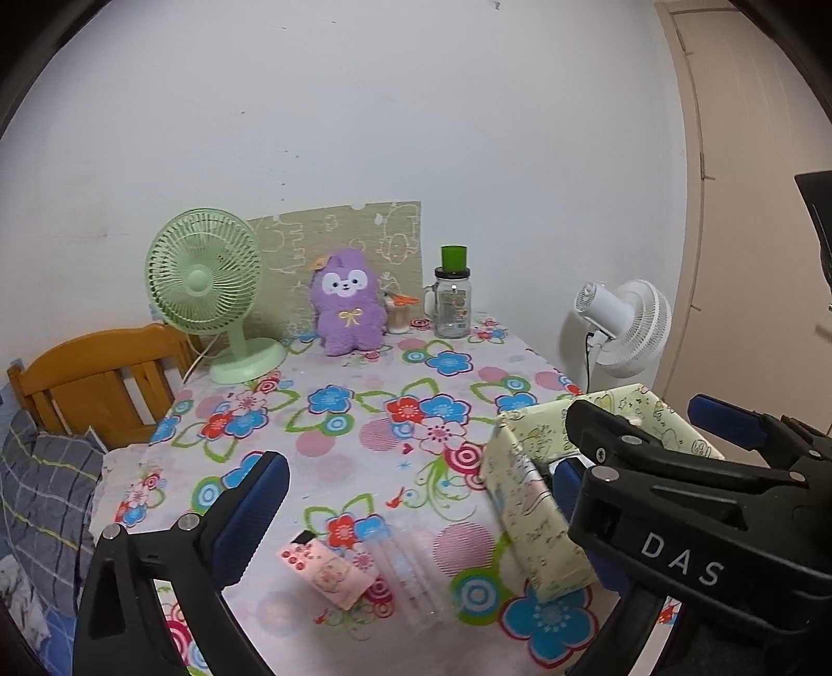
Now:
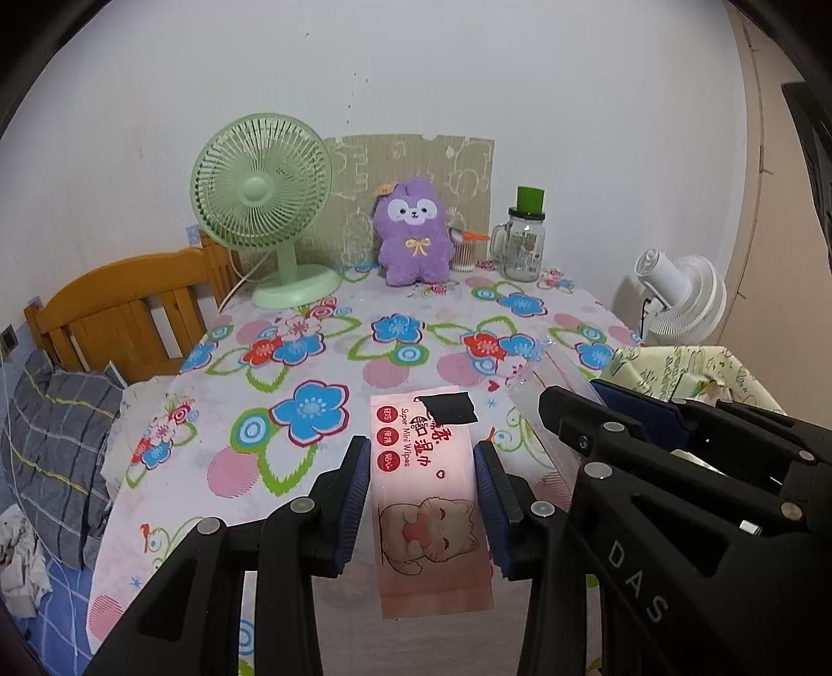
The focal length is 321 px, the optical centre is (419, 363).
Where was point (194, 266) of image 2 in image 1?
[158, 341]
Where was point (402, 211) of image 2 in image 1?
[334, 284]
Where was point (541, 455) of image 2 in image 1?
[445, 509]
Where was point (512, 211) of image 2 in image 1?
[438, 272]
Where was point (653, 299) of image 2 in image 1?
[596, 332]
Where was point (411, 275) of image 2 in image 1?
[345, 345]
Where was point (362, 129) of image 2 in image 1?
[296, 205]
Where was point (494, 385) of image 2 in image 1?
[409, 448]
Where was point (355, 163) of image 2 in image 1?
[292, 239]
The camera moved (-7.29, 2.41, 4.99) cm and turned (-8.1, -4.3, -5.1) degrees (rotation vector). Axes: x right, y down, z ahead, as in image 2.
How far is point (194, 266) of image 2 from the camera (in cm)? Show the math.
Match in image 1: (158, 341)
Lens distortion: too large to triangulate
Estimated depth ~ 55.2 cm
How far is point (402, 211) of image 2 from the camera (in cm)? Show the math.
Match in image 1: (334, 284)
Lens distortion: too large to triangulate
Estimated depth ~ 54.0 cm
